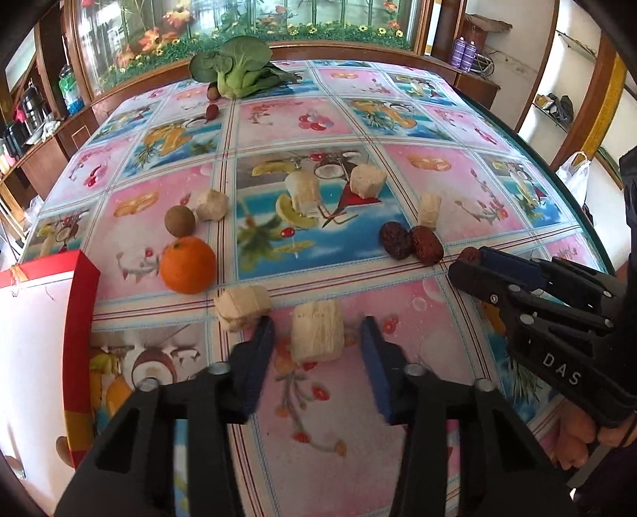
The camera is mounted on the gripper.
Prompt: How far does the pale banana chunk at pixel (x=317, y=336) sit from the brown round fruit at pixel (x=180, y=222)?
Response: That's roughly 11.8 cm.

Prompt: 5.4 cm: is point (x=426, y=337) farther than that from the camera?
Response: yep

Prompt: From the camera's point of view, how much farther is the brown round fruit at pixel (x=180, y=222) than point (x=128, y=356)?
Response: Roughly 3.8 cm farther from the camera.

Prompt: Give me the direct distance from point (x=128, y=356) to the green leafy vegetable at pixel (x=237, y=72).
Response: My estimate is 36.3 cm.

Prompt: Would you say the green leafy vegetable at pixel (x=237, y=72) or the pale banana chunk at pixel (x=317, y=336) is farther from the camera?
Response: The green leafy vegetable is farther.

